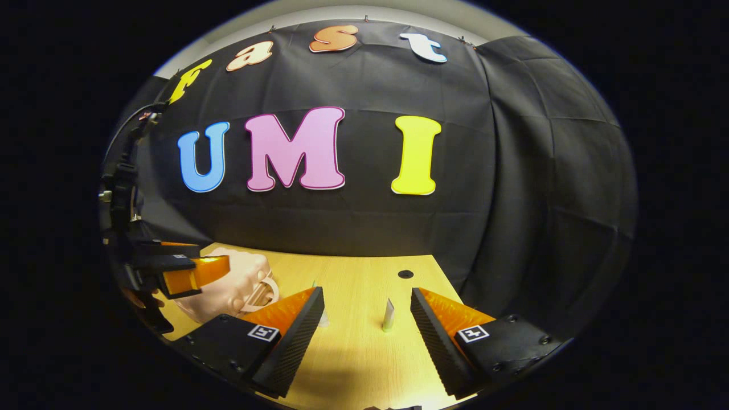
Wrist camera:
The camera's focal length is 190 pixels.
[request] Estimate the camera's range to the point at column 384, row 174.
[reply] 58.1 centimetres
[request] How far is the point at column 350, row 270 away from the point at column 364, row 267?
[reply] 5.2 centimetres
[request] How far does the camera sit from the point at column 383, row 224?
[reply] 64.3 centimetres
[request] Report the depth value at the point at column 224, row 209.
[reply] 59.4 centimetres
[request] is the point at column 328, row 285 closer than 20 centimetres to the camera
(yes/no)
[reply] no
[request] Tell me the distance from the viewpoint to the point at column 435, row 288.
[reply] 47.6 centimetres
